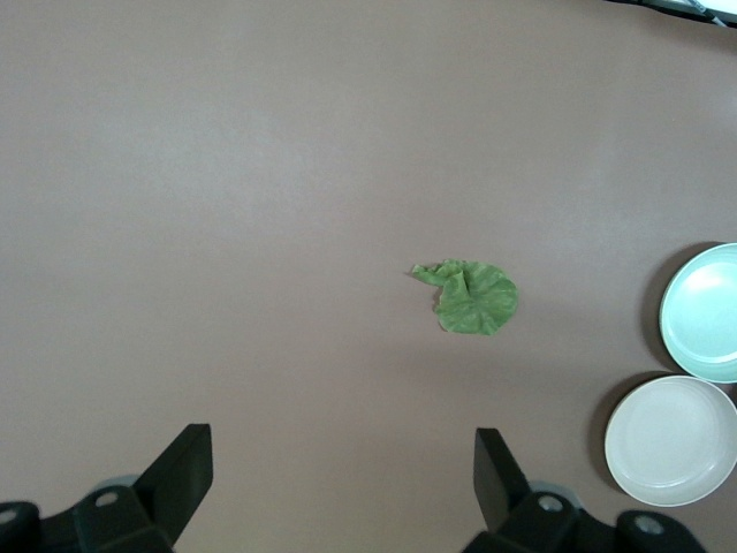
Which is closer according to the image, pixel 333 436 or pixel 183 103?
pixel 183 103

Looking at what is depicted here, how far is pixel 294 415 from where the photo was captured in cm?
64.2

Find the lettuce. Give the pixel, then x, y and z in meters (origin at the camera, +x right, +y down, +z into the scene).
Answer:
(471, 297), at (0.139, 0.023, 0.623)

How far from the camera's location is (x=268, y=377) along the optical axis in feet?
2.080

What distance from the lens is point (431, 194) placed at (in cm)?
61.0

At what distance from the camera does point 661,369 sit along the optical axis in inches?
25.46

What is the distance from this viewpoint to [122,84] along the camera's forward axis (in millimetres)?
584

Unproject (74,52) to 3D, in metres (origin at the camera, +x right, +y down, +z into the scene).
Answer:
(-0.389, -0.299, 0.578)

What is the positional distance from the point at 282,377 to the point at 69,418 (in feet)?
1.024

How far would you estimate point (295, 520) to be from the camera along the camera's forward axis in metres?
0.660

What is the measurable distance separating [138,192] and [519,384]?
1.953 ft

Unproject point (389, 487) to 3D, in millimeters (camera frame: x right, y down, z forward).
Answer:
(26, 305, 658)

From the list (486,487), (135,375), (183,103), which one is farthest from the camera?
(135,375)

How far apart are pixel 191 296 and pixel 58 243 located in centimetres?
19.4

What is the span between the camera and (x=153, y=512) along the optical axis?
0.374 ft

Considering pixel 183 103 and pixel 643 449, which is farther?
pixel 643 449

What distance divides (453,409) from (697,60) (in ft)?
1.914

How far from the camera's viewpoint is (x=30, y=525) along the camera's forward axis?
0.100 metres
